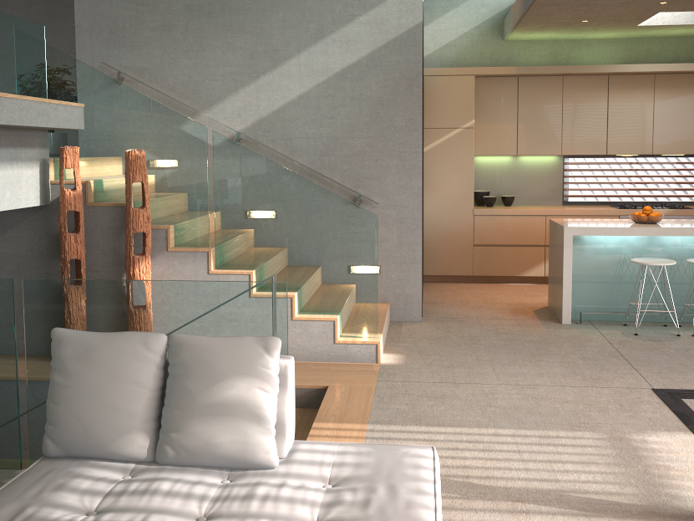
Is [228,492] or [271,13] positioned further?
[271,13]

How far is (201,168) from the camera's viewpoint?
564 cm

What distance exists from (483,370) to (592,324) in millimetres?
1889

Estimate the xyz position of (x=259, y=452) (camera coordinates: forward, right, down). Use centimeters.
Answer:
(284, -33, 72)

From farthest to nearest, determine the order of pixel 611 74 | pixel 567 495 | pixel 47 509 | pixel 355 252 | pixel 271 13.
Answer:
pixel 611 74 → pixel 271 13 → pixel 355 252 → pixel 567 495 → pixel 47 509

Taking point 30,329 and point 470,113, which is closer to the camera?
point 30,329

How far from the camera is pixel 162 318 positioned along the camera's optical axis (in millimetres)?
3607

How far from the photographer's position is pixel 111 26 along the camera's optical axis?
22.6ft

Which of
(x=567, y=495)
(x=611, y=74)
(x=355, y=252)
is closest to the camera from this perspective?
(x=567, y=495)

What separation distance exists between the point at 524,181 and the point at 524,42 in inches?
67.9

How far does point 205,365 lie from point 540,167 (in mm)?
7191

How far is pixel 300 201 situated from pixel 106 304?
88.0 inches

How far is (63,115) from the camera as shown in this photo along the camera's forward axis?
528 centimetres

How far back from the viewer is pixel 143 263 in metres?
5.52

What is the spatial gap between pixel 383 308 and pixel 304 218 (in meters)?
1.52

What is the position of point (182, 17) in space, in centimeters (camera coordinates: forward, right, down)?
(680, -155, -228)

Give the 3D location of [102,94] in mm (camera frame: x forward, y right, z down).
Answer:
(5638, -1897, -1287)

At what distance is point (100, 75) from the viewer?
562 centimetres

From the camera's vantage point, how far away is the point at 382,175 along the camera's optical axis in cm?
682

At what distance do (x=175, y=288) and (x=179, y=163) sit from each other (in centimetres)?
230

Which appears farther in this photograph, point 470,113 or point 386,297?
point 470,113

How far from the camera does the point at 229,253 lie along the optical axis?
18.8 feet

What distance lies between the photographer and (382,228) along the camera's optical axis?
690cm
